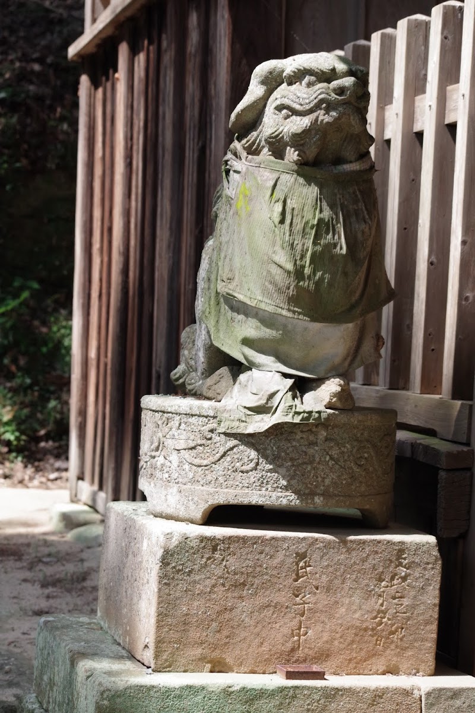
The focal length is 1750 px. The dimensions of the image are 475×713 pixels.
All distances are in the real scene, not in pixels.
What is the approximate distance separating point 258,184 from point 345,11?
13.4 ft

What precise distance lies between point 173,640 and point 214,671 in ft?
0.55

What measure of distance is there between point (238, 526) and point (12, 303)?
12.4m

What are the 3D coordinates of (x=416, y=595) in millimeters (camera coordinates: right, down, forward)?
(553, 740, 5406)

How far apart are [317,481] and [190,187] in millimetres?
4365

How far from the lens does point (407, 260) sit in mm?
7123

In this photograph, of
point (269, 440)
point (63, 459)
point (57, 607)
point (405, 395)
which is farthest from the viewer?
point (63, 459)

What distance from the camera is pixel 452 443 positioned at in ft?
20.2

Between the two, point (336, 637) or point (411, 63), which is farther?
point (411, 63)

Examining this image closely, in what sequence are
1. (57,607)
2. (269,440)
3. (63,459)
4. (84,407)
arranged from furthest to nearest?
(63,459) > (84,407) > (57,607) > (269,440)

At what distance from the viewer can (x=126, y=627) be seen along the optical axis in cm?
561

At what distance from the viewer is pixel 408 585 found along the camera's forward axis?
540cm

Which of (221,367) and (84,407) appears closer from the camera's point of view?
(221,367)

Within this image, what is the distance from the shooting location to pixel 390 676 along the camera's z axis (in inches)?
211

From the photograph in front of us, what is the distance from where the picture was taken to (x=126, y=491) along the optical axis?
36.4ft

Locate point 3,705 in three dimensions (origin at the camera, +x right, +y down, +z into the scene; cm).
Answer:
(-87, 129, 647)

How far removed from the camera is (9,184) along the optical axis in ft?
61.5

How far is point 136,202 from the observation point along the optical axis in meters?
11.0

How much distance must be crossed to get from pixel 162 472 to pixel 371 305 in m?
0.85

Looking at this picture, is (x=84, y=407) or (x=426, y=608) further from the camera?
(x=84, y=407)

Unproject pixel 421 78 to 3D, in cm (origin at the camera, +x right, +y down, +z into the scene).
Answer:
(74, -112, 703)

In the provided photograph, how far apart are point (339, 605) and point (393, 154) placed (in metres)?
2.41

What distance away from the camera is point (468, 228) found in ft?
20.4
